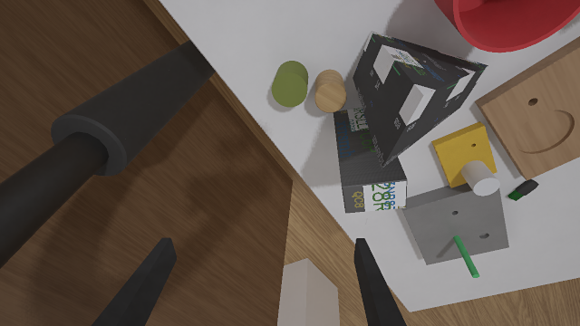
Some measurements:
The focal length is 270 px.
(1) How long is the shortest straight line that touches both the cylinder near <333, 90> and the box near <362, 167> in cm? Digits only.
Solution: 1.8
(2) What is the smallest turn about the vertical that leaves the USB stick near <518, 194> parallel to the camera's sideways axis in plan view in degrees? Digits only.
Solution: 65
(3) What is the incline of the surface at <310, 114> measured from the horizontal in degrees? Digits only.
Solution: 0
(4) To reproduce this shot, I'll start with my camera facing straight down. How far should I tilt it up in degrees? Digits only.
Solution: 36
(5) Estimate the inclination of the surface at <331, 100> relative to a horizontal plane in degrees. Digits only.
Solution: 0
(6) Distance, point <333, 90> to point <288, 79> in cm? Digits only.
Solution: 4.2
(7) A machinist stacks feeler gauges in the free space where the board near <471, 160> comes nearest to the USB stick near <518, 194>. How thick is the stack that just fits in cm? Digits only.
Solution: 4.8
